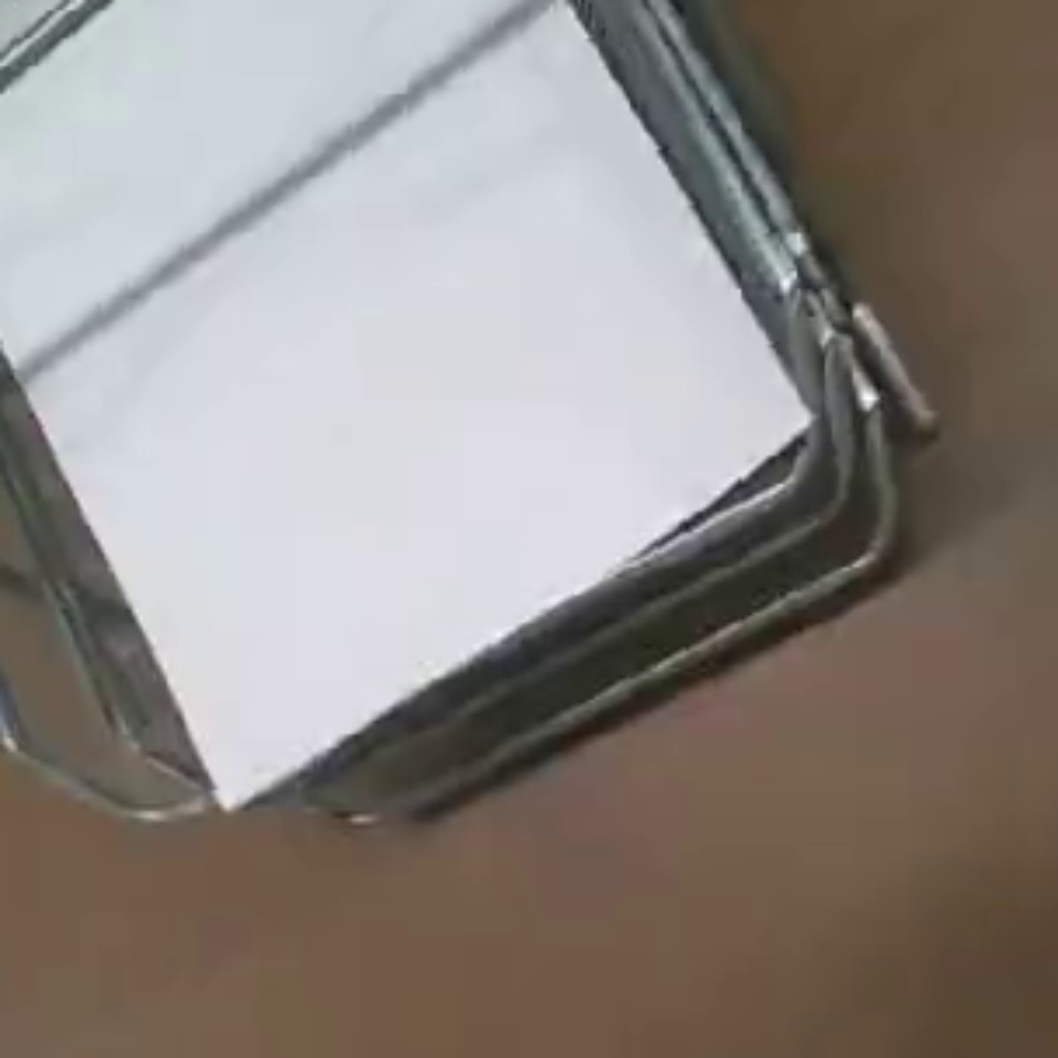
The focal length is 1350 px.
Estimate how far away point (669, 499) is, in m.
0.364
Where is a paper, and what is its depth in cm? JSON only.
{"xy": [384, 339], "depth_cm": 39.5}
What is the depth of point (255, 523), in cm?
41.1
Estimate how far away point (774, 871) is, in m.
0.522
